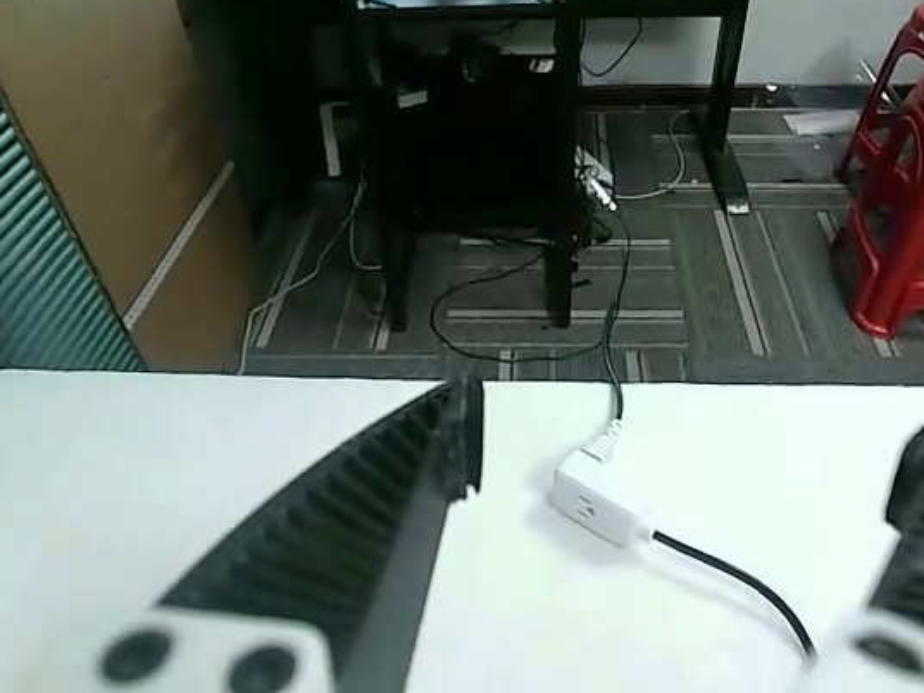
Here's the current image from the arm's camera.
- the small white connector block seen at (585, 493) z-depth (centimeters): 38.4
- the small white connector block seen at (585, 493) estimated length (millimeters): 53
